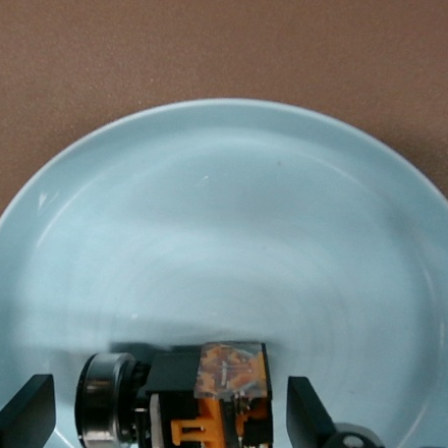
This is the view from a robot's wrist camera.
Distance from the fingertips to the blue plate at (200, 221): eight centimetres.
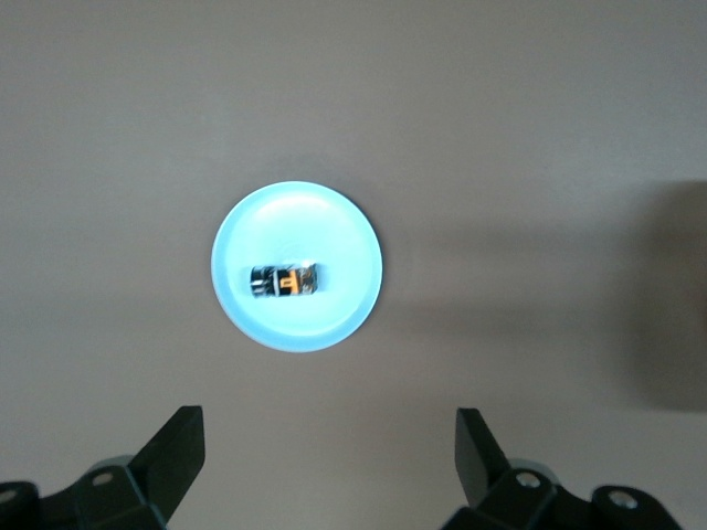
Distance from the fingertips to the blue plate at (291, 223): thirty-three centimetres.
